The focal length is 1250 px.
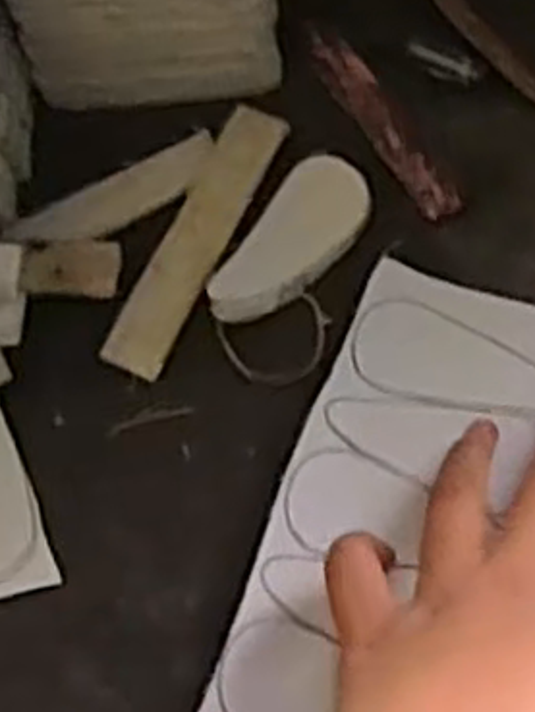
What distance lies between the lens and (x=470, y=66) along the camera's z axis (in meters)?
0.457

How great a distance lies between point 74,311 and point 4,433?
4.5 cm

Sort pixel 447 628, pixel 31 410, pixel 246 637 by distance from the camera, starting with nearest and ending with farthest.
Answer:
1. pixel 447 628
2. pixel 246 637
3. pixel 31 410

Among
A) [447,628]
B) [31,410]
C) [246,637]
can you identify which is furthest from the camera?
[31,410]

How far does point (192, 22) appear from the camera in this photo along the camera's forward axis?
17.30 inches

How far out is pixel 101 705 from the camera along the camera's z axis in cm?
38.6

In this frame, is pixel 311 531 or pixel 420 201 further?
pixel 420 201

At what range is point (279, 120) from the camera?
1.491 feet

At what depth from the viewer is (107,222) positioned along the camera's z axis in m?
0.447

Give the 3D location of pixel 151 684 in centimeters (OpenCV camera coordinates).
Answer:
(-3.3, 9.5, 38.7)

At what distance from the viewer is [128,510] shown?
16.13 inches

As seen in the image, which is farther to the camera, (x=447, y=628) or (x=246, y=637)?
(x=246, y=637)

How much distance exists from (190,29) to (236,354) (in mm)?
119

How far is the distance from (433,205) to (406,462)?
97 mm

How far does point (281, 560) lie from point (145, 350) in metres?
0.089

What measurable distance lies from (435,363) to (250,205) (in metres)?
0.091

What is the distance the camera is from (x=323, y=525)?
390 millimetres

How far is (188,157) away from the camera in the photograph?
457 millimetres

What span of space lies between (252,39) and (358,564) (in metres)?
0.199

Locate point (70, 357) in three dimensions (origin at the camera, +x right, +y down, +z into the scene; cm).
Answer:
(-6.5, 0.0, 42.9)

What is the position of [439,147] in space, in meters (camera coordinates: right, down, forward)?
(0.062, -0.076, 0.449)

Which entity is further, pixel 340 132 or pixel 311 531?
pixel 340 132

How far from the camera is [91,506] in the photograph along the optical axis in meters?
0.412
